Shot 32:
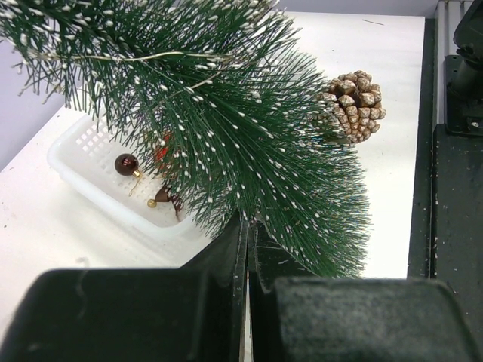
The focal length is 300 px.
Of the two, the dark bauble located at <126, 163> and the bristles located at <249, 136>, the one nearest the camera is the bristles.
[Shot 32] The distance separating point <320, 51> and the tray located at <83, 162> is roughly 506 mm.
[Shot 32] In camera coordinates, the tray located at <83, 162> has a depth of 448 mm.
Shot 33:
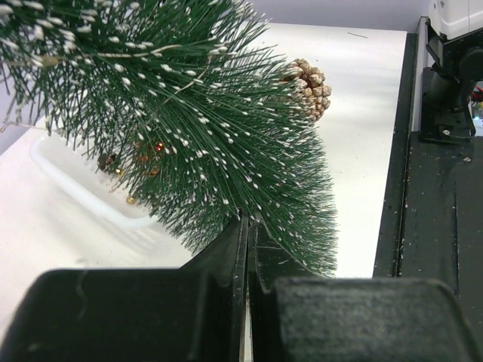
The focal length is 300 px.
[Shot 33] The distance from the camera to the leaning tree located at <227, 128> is 116 mm.
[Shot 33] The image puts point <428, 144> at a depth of 460 mm.
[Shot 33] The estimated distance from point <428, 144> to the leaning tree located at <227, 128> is 455 mm.
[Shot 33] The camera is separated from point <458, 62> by 406 mm.
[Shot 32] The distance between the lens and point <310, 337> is 29 mm.
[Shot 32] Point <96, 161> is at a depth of 473 mm.
